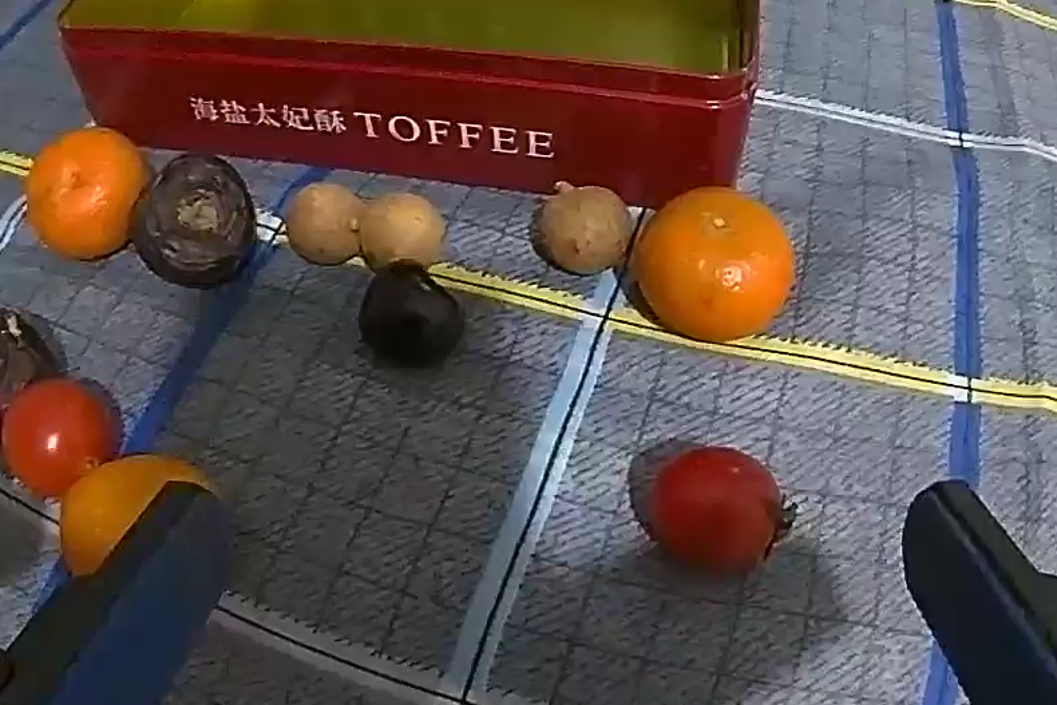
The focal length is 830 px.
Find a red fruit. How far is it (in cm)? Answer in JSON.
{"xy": [717, 513], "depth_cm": 16.5}
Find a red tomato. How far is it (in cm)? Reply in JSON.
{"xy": [55, 428], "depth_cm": 16.9}
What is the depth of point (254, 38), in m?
0.221
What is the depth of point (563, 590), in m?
0.173
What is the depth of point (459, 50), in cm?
21.4
